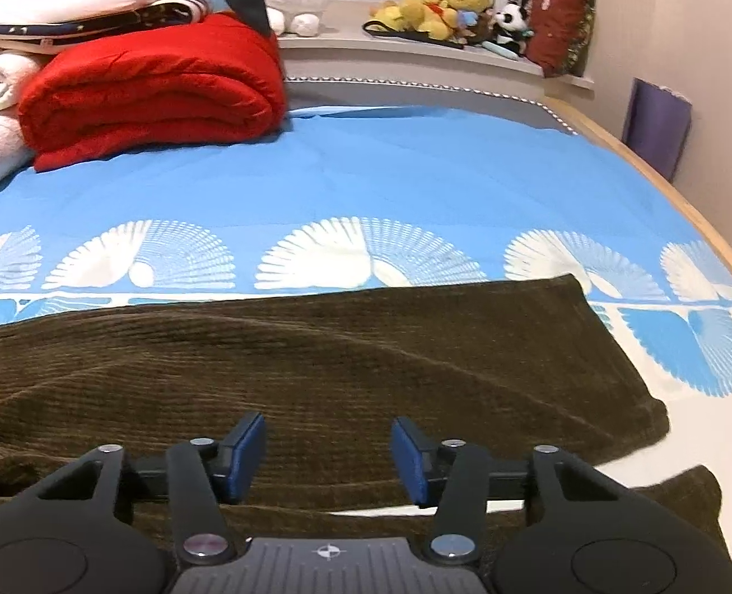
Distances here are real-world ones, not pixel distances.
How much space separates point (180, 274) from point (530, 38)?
1348 millimetres

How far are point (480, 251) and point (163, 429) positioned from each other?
0.420 metres

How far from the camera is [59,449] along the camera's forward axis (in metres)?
0.261

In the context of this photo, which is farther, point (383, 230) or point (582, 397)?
point (383, 230)

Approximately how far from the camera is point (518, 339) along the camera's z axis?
408mm

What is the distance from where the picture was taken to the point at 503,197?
2.111 ft

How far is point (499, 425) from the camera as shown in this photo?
32.5 centimetres

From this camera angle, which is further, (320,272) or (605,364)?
(320,272)

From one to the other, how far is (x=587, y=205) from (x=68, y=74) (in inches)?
38.58

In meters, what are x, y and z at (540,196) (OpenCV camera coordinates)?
(0.301, -0.176, 0.665)

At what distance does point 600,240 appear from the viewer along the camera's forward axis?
57.8 cm

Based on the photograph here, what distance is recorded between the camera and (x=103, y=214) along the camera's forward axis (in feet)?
1.817

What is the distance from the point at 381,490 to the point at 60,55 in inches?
38.93

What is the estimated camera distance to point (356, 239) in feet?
1.725

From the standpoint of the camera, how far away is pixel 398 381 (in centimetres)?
35.0

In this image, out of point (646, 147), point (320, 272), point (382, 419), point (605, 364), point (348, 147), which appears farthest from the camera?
point (646, 147)

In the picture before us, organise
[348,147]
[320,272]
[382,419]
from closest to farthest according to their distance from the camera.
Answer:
[382,419] → [320,272] → [348,147]

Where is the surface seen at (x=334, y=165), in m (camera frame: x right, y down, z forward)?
(-0.051, -0.225, 0.688)

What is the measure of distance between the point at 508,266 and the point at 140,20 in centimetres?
82.9

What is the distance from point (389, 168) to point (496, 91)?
75.3 centimetres

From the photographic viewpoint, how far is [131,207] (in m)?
0.569

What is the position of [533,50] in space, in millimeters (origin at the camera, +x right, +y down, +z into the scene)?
(565, -823, 1132)

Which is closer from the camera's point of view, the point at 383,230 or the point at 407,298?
the point at 407,298
